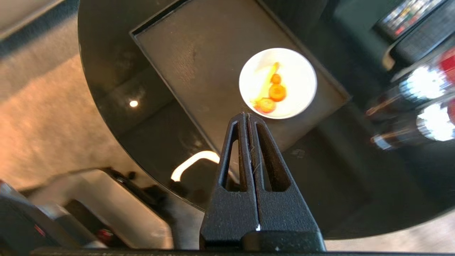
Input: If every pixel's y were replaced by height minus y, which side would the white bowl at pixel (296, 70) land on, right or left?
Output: right
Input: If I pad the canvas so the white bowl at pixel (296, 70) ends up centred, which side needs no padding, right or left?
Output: left
